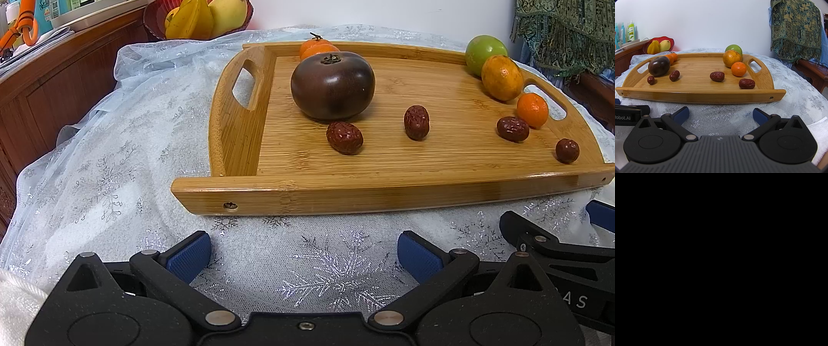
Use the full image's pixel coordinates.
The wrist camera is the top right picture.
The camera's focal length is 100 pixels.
(1) How far is the tray @ (700, 96) from me, looking through this camera, in cm?
Solution: 14.7 centimeters
(2) Of the cloth-covered worktop @ (794, 96) and the spot at (656, 49), which has the smaller depth?
Solution: the cloth-covered worktop @ (794, 96)
(3) From where this photo was taken, how far away is the spot at (755, 30), in cm?
Solution: 60.8 centimeters
(4) Tell me how far into the scene the spot at (716, 110) sits, measured from the camera. Report lengths in cm.
Solution: 15.2 centimeters
(5) How far away from the viewer does the spot at (710, 57) sit, in cm?
Solution: 35.9 centimeters
(6) Report the point-to-point distance between the cloth-covered worktop @ (794, 96) and the tray @ (700, 96). Report lengths in cm.
Solution: 21.0 centimeters
(7) What depth would a depth sensor at the camera report for the spot at (653, 87), in cm?
Solution: 18.2 centimeters
(8) Looking at this photo, what's the depth of the spot at (735, 161), in cm?
Solution: 3.5 centimeters
